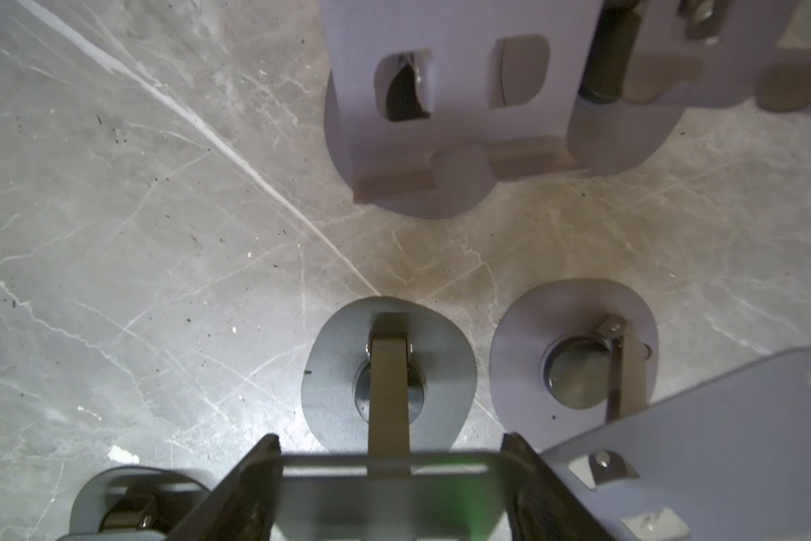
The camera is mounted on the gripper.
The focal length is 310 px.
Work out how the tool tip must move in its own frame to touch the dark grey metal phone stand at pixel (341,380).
left by 2.3 centimetres, down by 2.3 centimetres and forward by 5.1 centimetres
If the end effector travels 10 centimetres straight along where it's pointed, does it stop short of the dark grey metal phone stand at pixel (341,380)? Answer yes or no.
no
